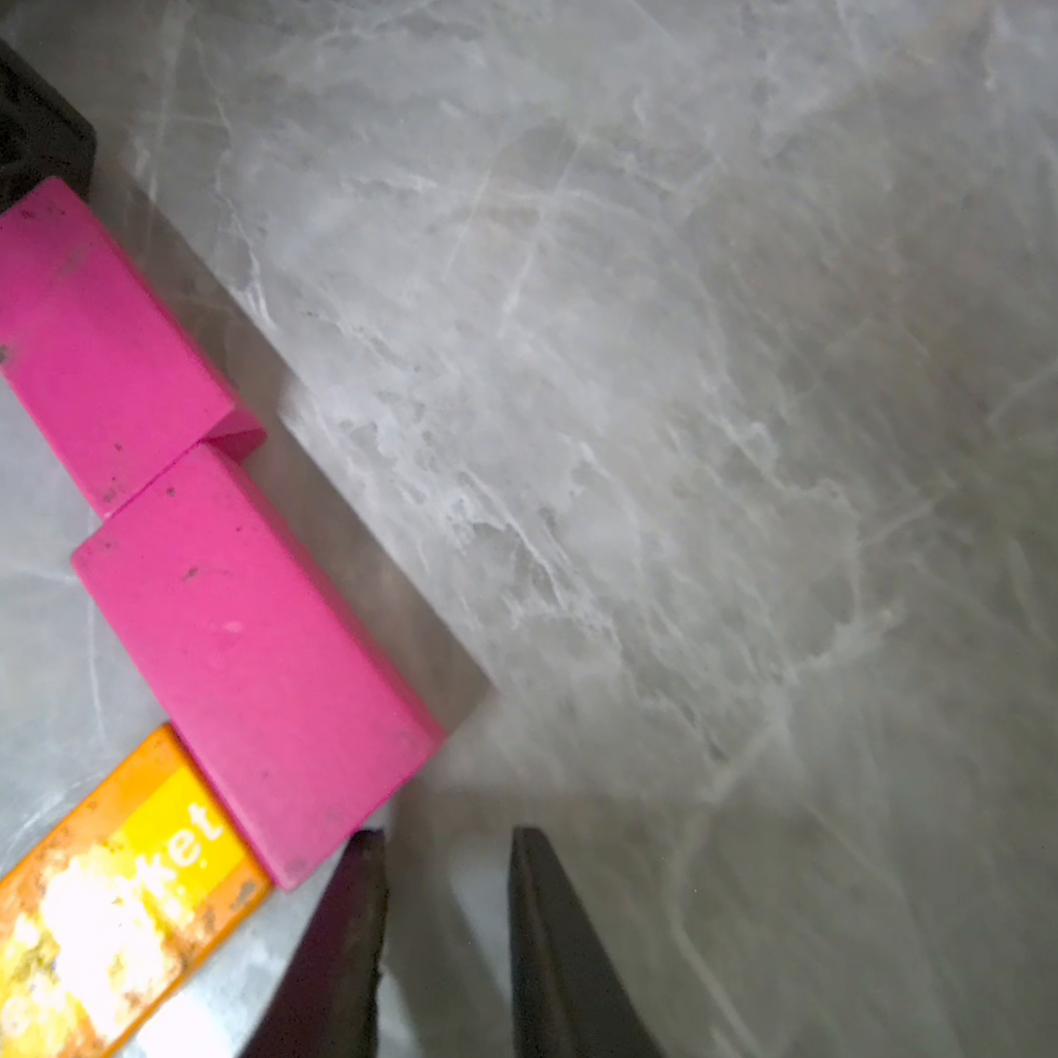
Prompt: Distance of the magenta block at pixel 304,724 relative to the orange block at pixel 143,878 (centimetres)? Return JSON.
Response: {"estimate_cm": 3.0}

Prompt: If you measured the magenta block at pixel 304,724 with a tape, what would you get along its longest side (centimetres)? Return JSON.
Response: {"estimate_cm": 5.9}

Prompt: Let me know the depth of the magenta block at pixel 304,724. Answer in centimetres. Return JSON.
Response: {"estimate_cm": 9.2}

